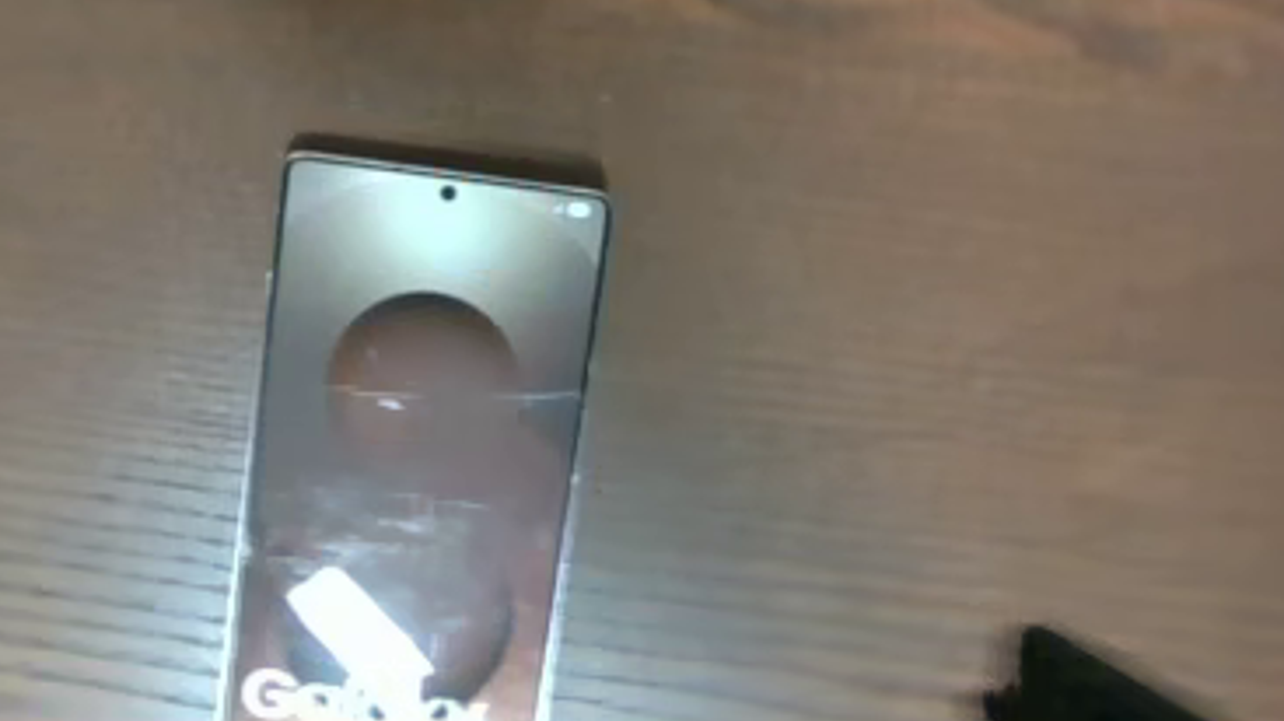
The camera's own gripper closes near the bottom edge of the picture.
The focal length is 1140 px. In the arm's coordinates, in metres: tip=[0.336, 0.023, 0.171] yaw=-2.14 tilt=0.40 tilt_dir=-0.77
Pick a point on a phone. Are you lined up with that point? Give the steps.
Phone: pixel (439, 264)
Going straight down, the gripper lands at: (431, 376)
Gap right in the image ≈ 0.002 m
Gap up in the image ≈ 0.027 m
Image right, in the arm's axes = (cos(yaw), sin(yaw)) = (cos(-2.14), sin(-2.14)) = (-0.539, -0.842)
Image up, in the arm's axes = (-sin(yaw), cos(yaw)) = (0.842, -0.539)
Move = gap right × image right + gap up × image up = 0.002 × (-0.539, -0.842) + 0.027 × (0.842, -0.539) = (0.022, -0.016) m
New position = tip + move = (0.336, 0.023) + (0.022, -0.016) = (0.358, 0.007) m
Distance to move = √(0.022² + (-0.016)²) = 0.027 m
Lined up (within 0.02 m)? 0.027 ≥ 0.02, so no
